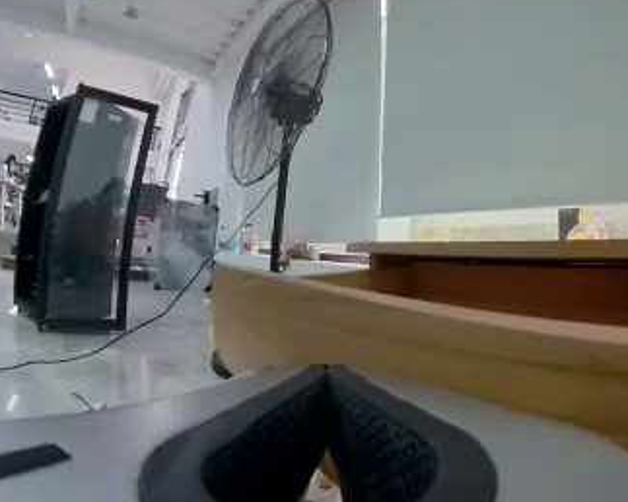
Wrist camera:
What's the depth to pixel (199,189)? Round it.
about 3.4 m

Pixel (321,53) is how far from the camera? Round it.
about 1.0 m

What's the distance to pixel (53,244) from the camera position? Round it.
about 1.0 m

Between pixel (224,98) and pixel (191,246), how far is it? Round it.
about 1.8 m

